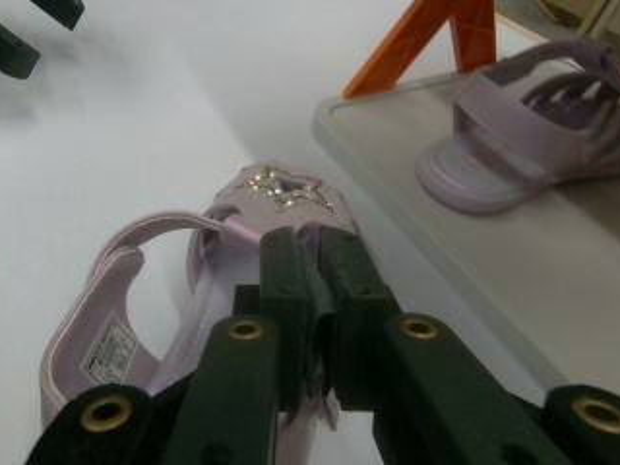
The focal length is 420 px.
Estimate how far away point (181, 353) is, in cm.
14.9
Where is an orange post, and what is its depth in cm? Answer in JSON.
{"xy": [471, 41], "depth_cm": 30.1}
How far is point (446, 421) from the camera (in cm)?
5.2
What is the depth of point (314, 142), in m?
0.270
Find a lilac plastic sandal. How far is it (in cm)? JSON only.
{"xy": [591, 124], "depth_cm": 19.1}
